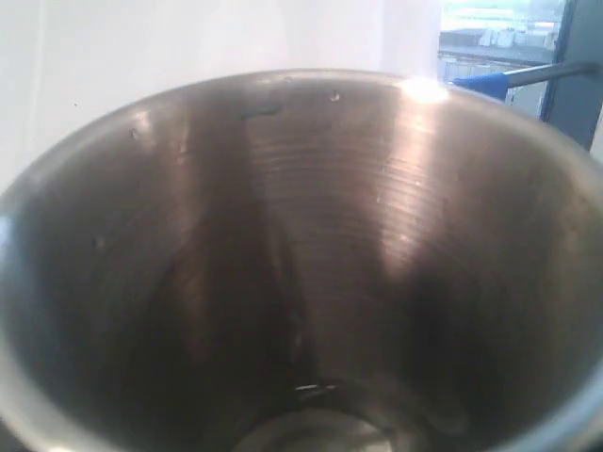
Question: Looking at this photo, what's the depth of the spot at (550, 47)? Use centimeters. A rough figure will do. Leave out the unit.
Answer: 201

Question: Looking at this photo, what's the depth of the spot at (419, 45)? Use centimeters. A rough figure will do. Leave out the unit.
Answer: 59

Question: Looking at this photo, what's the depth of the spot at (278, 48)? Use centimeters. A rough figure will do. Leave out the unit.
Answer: 47

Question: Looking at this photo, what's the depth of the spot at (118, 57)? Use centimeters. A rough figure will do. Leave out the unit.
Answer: 38

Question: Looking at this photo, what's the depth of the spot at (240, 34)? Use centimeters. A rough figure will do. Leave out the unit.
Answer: 44

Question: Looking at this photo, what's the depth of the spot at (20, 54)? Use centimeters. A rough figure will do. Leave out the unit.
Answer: 34

